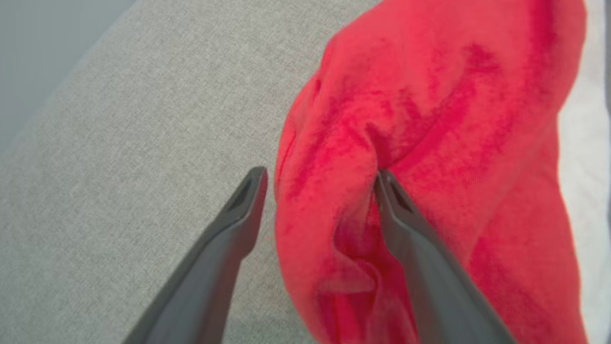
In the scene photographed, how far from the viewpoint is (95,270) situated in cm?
17.4

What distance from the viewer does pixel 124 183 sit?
186 mm

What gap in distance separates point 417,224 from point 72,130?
0.265 meters

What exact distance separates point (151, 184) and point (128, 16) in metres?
0.181

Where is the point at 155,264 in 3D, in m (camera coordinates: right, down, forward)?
(-0.093, 0.057, 0.167)

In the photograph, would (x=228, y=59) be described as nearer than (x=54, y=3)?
Yes

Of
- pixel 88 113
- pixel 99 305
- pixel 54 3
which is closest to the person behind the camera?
pixel 99 305

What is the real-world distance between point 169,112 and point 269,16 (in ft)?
0.339

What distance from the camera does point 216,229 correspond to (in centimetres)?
7.8

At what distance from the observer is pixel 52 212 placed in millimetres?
195

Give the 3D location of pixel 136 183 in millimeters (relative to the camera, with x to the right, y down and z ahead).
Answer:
(-116, 8, 183)

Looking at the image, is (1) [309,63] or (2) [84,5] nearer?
(1) [309,63]

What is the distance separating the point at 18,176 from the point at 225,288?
0.263m

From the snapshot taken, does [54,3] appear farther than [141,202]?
Yes

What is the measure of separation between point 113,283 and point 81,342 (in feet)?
0.139

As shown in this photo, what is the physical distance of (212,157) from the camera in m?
0.176

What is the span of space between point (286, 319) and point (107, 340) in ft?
0.374

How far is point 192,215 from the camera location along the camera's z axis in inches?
6.66

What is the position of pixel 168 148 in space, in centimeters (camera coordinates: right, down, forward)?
(-9.5, -1.7, 18.5)

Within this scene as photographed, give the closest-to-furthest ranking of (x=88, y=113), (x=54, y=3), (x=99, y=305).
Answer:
(x=99, y=305) < (x=88, y=113) < (x=54, y=3)

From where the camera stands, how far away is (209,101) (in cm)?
18.7

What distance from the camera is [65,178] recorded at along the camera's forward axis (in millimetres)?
200

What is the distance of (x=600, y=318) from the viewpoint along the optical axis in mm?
125
